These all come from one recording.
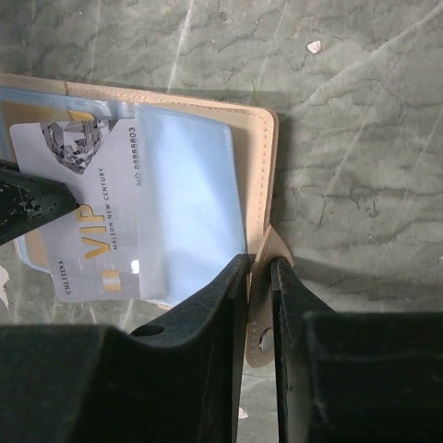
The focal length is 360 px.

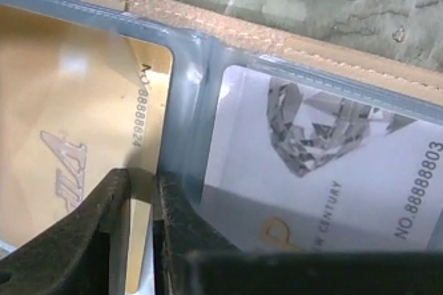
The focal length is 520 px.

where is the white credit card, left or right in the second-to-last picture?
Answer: left
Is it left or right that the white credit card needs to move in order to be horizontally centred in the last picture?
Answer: left
